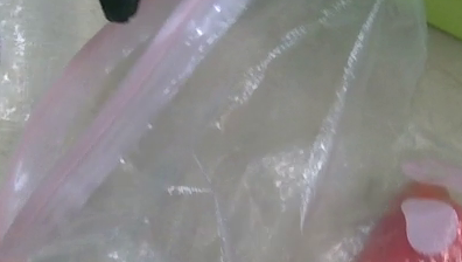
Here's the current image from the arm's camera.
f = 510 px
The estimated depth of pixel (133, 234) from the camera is 10.1 inches.
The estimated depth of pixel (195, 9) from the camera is 6.1 inches.
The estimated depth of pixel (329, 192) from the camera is 10.5 inches.
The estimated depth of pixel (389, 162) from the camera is 10.7 inches.
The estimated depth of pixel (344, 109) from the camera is 10.6 inches.
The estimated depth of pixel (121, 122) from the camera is 6.4 inches.
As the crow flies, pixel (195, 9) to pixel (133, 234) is 5.5 inches.
